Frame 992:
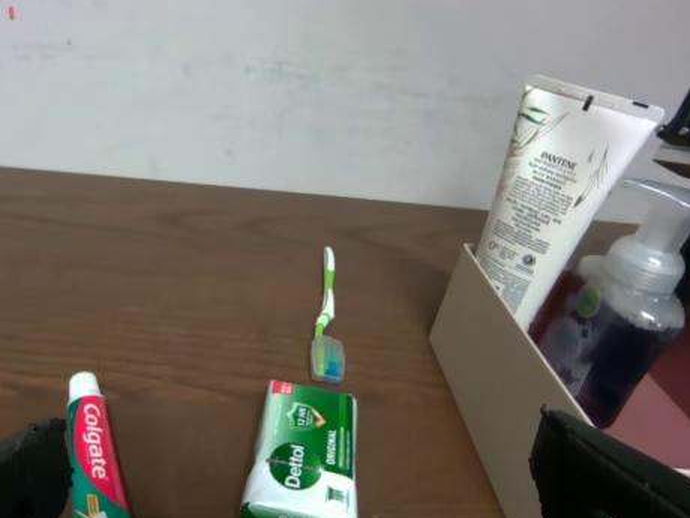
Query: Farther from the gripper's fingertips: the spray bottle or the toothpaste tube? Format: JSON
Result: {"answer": "spray bottle"}
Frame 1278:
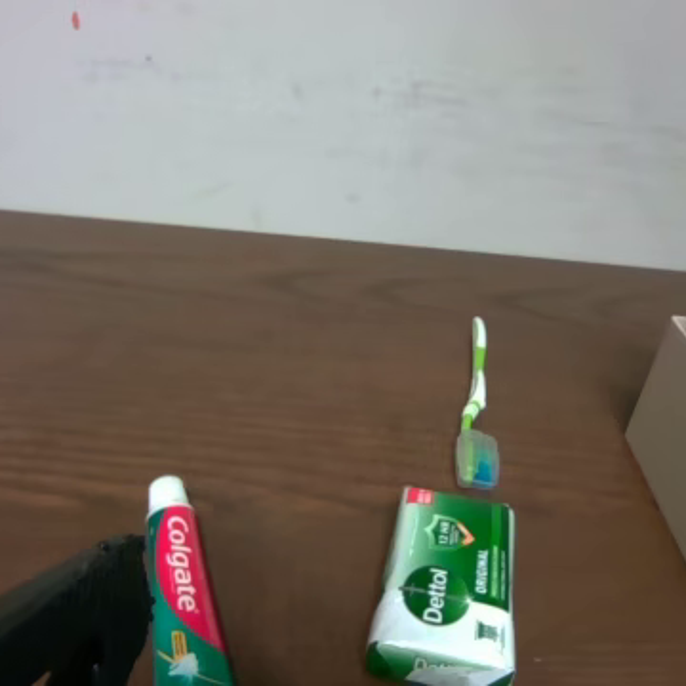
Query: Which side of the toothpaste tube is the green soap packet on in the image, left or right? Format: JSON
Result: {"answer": "right"}
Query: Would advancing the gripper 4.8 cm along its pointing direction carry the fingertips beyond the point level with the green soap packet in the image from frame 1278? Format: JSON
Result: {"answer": false}
